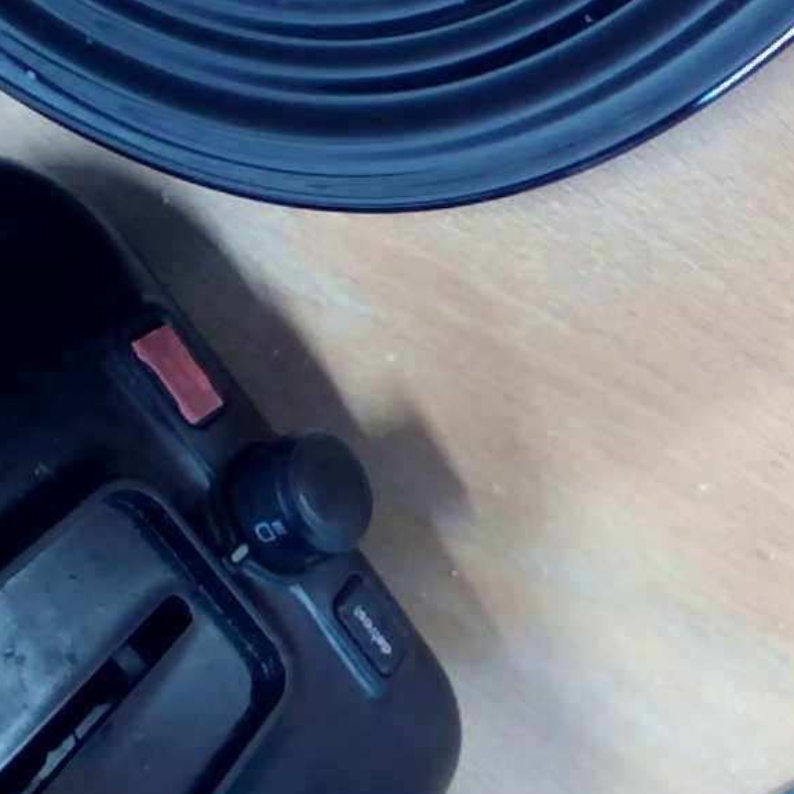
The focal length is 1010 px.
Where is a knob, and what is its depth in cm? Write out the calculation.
Pixel: (298, 499)
Edge pixels: (232, 525), (364, 473)
Size in the image = sqrt((364 - 232)**2 + (525 - 473)**2) = 142 px
True size ~ 3.7 cm
Distance from the camera = focal length * true size / size in the image = 1010 * 3.7 / 142 = 26.3 cm
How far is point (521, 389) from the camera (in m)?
0.307
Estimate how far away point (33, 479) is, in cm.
22.4
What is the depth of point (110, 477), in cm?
24.0
